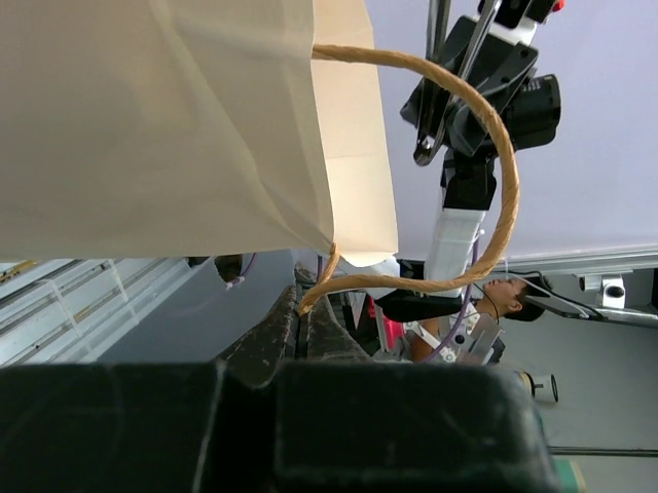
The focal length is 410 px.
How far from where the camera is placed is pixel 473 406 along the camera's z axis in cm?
3.2

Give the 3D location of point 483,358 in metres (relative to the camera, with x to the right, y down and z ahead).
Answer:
(0.324, 0.217, 0.802)

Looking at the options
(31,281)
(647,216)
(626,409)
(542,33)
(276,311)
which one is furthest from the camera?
(626,409)

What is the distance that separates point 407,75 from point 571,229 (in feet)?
1.45

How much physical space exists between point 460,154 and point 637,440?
9.761ft

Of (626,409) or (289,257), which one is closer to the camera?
(289,257)

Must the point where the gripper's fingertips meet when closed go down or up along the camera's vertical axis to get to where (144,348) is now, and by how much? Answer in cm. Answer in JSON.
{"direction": "down", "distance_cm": 9.5}

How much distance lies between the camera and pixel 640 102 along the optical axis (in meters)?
0.68

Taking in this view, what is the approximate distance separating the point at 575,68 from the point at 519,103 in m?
0.38

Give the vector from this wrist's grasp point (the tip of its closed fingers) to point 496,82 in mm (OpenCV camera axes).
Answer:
(154, -159, 191)

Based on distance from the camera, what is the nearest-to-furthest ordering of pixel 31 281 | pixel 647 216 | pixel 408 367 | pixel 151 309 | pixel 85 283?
pixel 408 367
pixel 31 281
pixel 85 283
pixel 151 309
pixel 647 216

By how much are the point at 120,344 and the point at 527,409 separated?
1.511ft

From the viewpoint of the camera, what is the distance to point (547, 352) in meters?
3.06

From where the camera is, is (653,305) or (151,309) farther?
(653,305)

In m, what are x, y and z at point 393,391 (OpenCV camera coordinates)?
(0.006, 0.011, 0.032)

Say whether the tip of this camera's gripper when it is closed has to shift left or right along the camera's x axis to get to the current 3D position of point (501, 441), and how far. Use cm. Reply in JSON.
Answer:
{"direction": "right", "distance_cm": 1.9}

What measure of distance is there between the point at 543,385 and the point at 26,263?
3257 millimetres

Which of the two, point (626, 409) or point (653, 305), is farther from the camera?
point (653, 305)

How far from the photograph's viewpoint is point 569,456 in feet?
8.06

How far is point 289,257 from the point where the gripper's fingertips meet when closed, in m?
0.75

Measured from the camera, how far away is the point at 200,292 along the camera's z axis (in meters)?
0.57

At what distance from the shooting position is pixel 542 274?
2.639 ft

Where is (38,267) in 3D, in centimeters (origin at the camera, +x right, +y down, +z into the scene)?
(-24.6, 1.5, 34.7)

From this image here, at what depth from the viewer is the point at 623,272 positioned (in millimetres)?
766

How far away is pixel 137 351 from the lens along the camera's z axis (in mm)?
444

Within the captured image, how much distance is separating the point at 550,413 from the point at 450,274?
8.882ft

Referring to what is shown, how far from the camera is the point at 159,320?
484 millimetres
